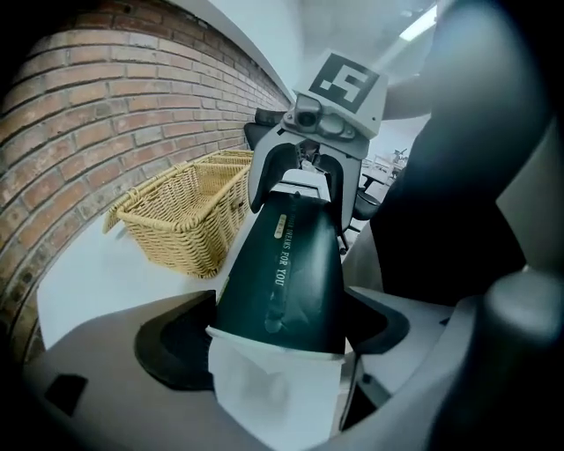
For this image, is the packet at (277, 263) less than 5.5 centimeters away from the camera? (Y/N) N.
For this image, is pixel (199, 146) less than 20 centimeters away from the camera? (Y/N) N.
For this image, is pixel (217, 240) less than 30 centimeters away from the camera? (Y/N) Y.
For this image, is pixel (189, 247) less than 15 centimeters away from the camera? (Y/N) Y.
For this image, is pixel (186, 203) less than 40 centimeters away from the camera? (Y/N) Y.
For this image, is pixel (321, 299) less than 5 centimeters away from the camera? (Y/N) N.
